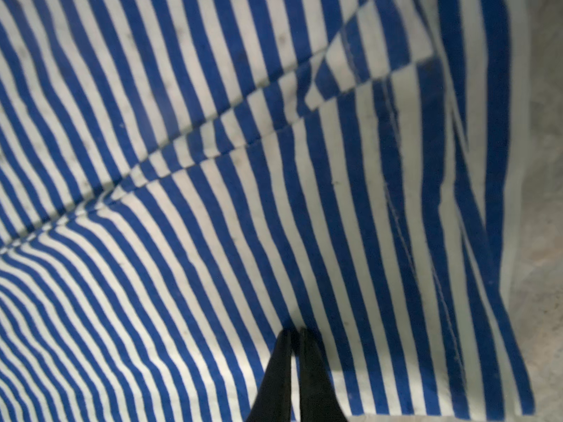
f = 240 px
**Question:** What's the range from the camera to pixel 401,306?
Options: 0.179 metres | 0.083 metres
**Answer:** 0.083 metres

**Question:** Quick one: pixel 112,194 nearer the lens than pixel 297,71?
Options: No | Yes
**Answer:** No

**Question:** Distance of pixel 110,219 from the lens?
Options: 0.056 metres | 0.148 metres | 0.091 metres | 0.034 metres
**Answer:** 0.091 metres

**Question:** From this vantage point, how far off is pixel 549,314?
Options: 0.077 metres | 0.036 metres
**Answer:** 0.077 metres

**Question:** quick q: pixel 469,360 under 0.07 metres from the cam?
Options: Yes | No
**Answer:** No

